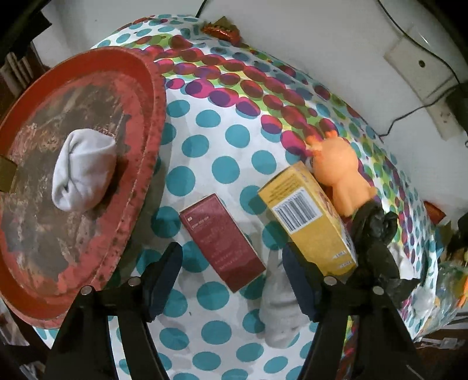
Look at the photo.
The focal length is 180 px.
**Question:** From the camera's view, a person staring at the white sock ball hears 'look at the white rolled sock at column 278, row 315'. Which way do they turn, right or left?
**Answer:** Right

**Question:** Pulled directly away from the camera, would the white sock ball lead the way ahead of the orange toy?
**Answer:** No

**Question:** Viewing this photo on a small screen that starts at the top and scrolls down, which of the white sock ball or the white rolled sock at column 278, row 315 comes into view first?
**Answer:** The white sock ball

**Question:** If you cut the picture in two and binned the half without the orange toy, which half, right or left, did you bin?
**Answer:** Left

**Question:** Someone facing the camera is told to glance toward the yellow box at column 309, row 221. With 12 o'clock straight ahead, should they glance nearer 9 o'clock or 3 o'clock?
**Answer:** 9 o'clock

**Question:** To move the orange toy farther from the middle of the picture, which way would it have to go, left or right?
**Answer:** Right

